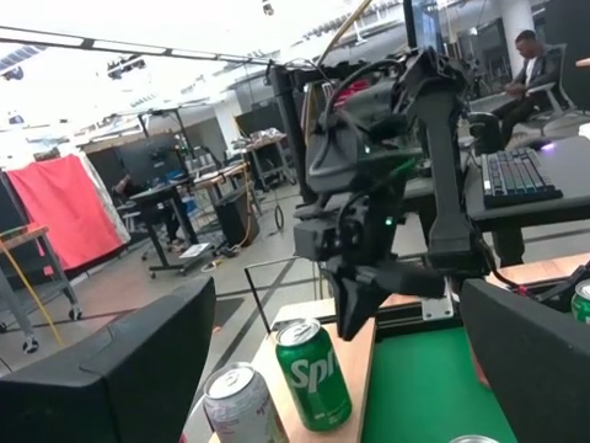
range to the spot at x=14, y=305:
351.8 centimeters.
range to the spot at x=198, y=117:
544.3 centimeters.
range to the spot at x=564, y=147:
122.9 centimeters.
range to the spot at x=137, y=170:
388.3 centimeters.
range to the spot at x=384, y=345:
66.0 centimeters.
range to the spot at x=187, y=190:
432.0 centimeters.
